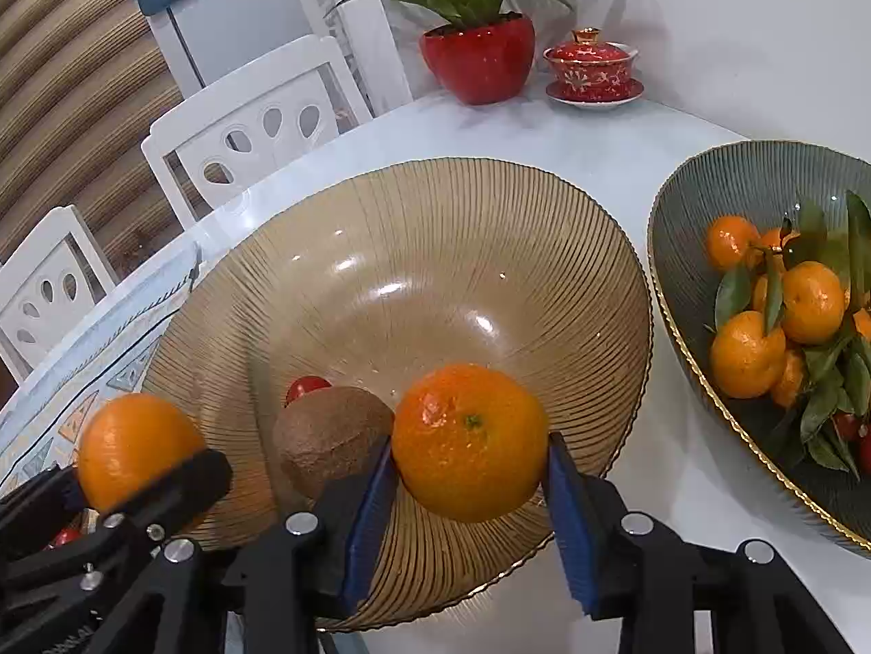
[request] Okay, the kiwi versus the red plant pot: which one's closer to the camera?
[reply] kiwi
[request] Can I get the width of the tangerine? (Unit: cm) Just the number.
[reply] 4.1
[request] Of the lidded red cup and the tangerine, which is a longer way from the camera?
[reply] lidded red cup
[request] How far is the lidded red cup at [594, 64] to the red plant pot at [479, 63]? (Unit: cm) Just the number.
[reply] 15.3
